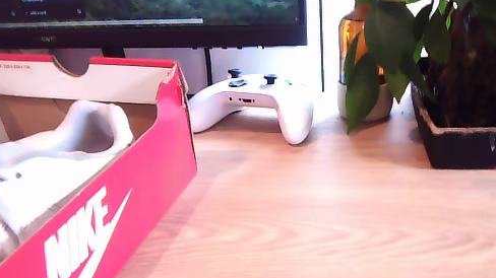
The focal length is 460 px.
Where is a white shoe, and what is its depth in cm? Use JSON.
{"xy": [14, 183], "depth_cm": 27.4}
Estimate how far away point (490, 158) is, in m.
0.417
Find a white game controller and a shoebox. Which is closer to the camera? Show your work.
White game controller: at (234, 94), depth ≈ 52.2 cm
Shoebox: at (16, 96), depth ≈ 45.4 cm
Compare the depths: 45.4 < 52.2
Closer: shoebox
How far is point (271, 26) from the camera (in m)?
0.415
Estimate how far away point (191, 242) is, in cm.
36.4
